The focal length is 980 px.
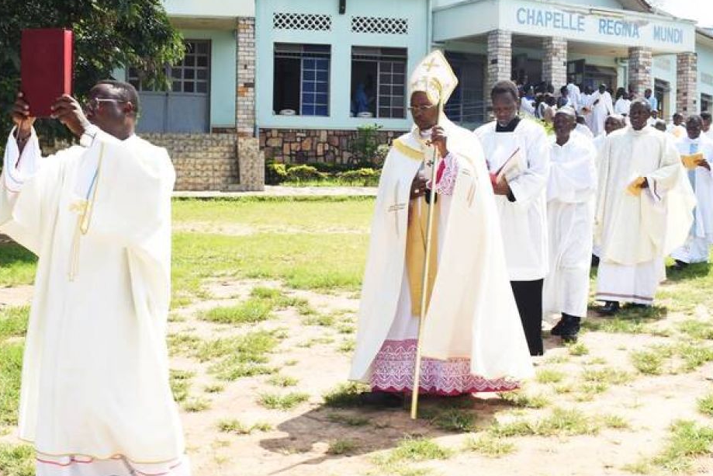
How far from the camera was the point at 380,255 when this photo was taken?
6073 mm

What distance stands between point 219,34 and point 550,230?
19725mm

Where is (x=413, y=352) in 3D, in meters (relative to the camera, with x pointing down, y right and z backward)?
(0.70, 0.35, -6.00)

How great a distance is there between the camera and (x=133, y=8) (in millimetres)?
13440

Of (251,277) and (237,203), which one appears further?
(237,203)

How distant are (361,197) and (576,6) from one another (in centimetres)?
994

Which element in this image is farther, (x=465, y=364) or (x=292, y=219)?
(x=292, y=219)

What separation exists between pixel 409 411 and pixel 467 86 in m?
24.6

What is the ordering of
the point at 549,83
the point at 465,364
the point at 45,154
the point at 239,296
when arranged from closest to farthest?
the point at 465,364 → the point at 239,296 → the point at 45,154 → the point at 549,83

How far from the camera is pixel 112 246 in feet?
13.2

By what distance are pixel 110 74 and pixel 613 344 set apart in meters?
8.99

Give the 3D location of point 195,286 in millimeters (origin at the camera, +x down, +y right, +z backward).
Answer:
(511, -1679, -10210)

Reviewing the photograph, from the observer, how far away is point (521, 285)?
7283mm

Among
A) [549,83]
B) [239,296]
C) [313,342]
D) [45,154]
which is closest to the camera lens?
[313,342]

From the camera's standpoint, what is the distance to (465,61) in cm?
2934

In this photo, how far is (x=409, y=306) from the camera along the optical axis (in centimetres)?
607

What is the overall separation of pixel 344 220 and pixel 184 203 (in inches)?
167

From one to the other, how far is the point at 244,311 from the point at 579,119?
8764 mm

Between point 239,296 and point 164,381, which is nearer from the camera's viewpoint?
point 164,381

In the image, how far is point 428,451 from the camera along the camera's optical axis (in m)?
5.05

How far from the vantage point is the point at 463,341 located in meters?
6.01

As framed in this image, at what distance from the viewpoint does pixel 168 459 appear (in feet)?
13.1

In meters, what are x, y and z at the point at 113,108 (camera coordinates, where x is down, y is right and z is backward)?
(-0.56, -1.05, -4.21)
